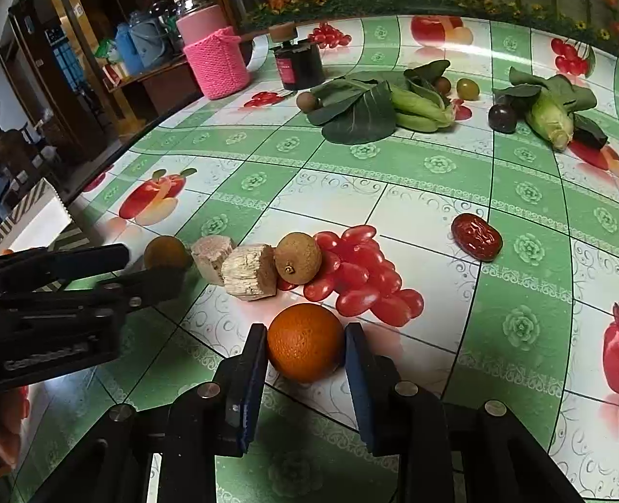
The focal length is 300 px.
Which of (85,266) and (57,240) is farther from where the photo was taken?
(57,240)

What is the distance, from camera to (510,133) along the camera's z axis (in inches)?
8.10

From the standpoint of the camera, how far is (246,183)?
0.224 m

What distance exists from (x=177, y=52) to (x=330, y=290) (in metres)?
1.674

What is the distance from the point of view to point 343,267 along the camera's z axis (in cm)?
15.4

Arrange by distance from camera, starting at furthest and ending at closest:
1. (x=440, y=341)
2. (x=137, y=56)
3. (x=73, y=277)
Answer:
(x=137, y=56) > (x=73, y=277) > (x=440, y=341)

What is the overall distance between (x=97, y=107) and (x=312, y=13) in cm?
380.0

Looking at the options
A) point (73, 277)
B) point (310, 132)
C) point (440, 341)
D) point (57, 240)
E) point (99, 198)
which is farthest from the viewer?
point (99, 198)

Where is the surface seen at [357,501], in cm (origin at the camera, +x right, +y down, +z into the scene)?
(1.9, 9.5, 8.3)

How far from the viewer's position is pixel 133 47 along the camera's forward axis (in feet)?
3.726

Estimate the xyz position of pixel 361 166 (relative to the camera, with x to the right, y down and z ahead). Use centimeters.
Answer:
(3.8, -6.1, 20.7)

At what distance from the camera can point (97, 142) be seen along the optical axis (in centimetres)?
286.1

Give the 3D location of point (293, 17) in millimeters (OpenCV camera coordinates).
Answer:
(-57, -977, 965)

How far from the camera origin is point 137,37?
1.029m

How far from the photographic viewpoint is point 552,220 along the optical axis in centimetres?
14.2

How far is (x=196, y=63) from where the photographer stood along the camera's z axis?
13.84 inches

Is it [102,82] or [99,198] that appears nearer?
[99,198]

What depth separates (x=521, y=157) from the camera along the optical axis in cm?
18.4

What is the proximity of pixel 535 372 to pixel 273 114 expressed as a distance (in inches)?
12.73

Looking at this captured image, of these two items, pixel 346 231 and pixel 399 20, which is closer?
pixel 346 231

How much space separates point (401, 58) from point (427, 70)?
0.147 metres

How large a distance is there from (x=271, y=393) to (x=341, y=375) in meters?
0.032

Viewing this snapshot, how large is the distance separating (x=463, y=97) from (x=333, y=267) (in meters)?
0.249
